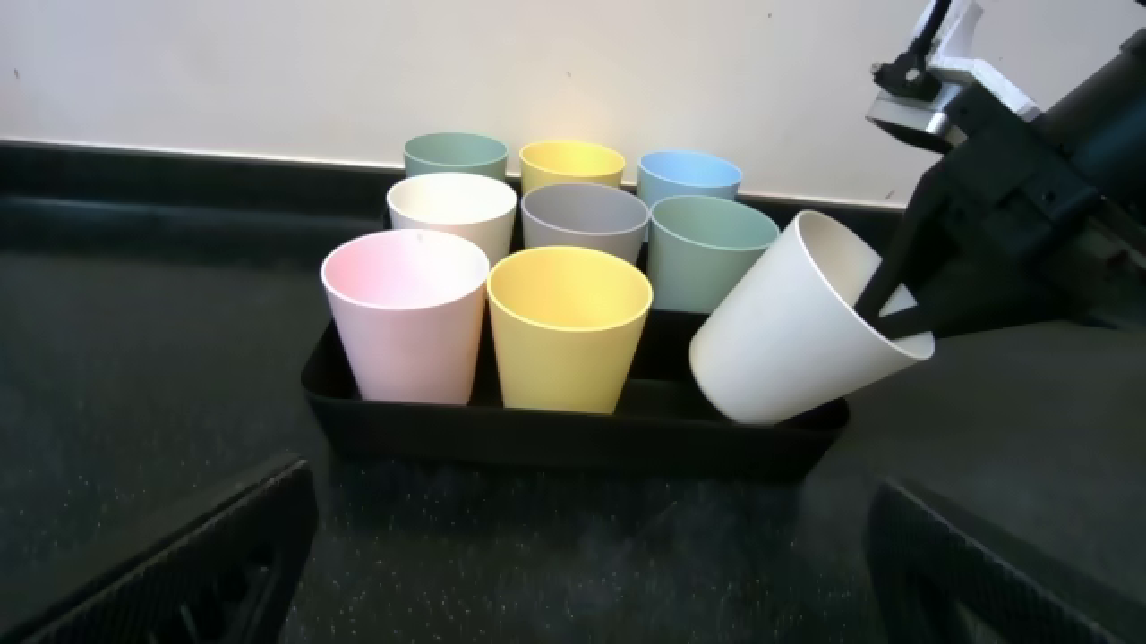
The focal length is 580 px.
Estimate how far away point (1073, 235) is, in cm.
17.4
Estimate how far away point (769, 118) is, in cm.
45.7
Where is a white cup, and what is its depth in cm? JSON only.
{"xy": [785, 349], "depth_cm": 23.0}
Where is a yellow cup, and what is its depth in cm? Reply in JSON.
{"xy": [570, 294], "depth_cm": 29.8}
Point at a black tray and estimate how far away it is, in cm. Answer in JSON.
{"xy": [667, 435], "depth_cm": 27.0}
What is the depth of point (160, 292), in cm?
39.0
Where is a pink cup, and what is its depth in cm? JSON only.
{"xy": [403, 276], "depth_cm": 30.3}
